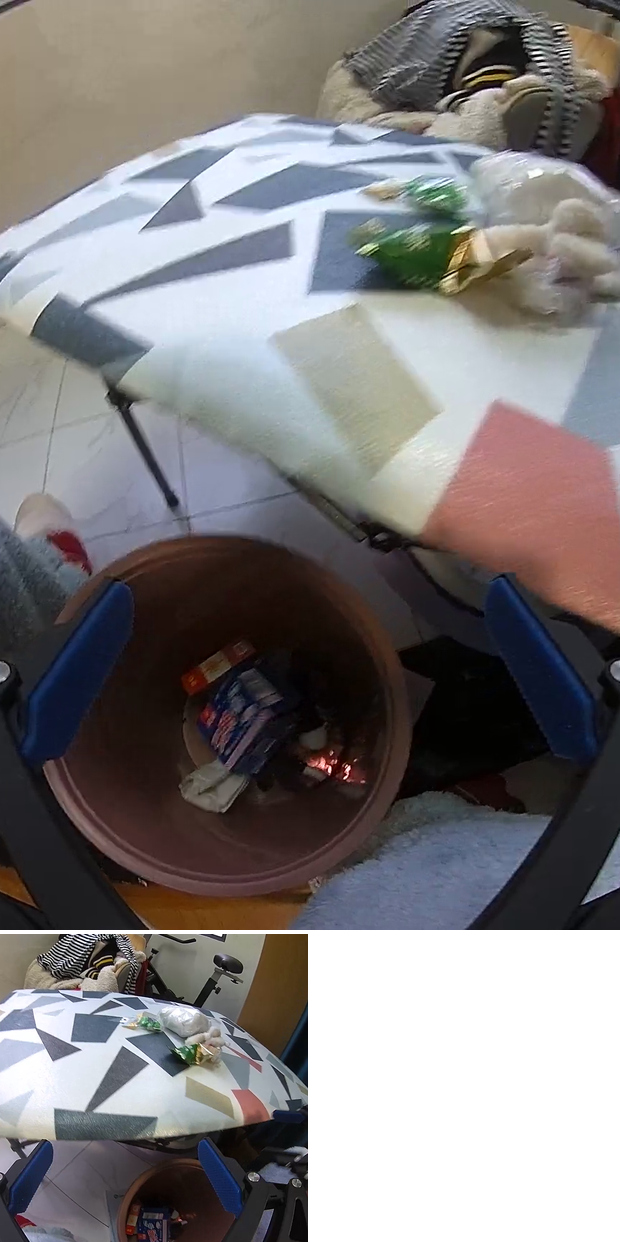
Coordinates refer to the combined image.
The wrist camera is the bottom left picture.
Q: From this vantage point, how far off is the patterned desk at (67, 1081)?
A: 0.212 m
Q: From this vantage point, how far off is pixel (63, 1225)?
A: 0.399 m
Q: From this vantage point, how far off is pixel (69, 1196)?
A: 0.484 m
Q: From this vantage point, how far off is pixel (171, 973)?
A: 1.297 m
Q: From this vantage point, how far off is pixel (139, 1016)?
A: 0.411 m
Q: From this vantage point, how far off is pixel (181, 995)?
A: 1.358 m
